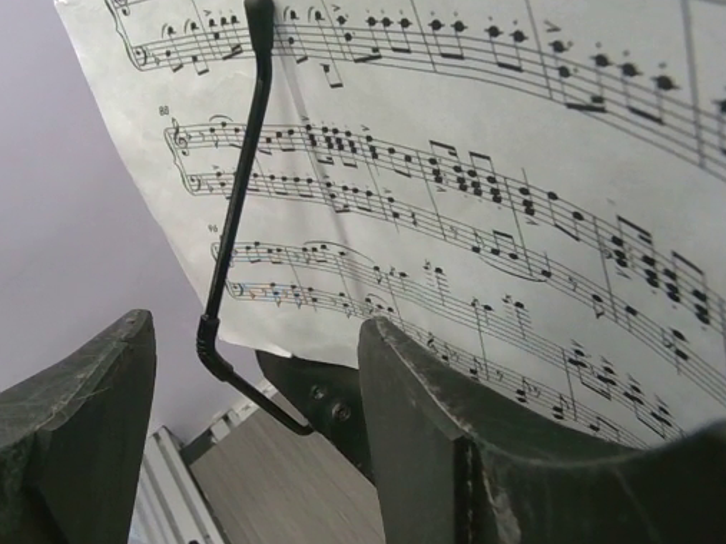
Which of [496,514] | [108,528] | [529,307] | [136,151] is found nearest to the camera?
[496,514]

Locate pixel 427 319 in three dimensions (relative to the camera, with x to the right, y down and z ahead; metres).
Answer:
(0.015, 0.011, 0.153)

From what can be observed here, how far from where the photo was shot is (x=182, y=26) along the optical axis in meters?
0.148

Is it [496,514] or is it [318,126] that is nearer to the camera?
[496,514]

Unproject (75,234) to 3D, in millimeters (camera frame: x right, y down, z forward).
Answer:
(-325, -43, 659)

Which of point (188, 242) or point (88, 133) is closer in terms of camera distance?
point (188, 242)

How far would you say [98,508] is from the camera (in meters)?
0.095

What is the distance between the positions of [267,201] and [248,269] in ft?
0.107

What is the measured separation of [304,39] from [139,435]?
9.0 centimetres

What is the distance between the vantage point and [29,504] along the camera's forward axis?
0.066 meters

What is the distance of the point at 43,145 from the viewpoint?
600mm

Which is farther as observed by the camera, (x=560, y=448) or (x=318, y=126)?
(x=318, y=126)

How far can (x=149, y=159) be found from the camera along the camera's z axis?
185 mm

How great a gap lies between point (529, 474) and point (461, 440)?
0.82 inches

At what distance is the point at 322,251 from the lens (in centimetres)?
17.2

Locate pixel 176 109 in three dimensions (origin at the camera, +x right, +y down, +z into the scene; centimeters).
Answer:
(-5.3, -4.6, 16.8)

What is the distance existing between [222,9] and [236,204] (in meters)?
0.050

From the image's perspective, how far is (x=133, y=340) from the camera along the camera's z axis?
0.389ft

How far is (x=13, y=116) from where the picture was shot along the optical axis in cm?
57.1

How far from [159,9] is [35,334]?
64.1 centimetres

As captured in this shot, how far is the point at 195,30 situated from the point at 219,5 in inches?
0.56

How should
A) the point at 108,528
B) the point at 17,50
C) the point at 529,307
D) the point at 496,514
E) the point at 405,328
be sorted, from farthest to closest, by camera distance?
the point at 17,50, the point at 405,328, the point at 529,307, the point at 108,528, the point at 496,514

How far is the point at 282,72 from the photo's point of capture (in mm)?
135
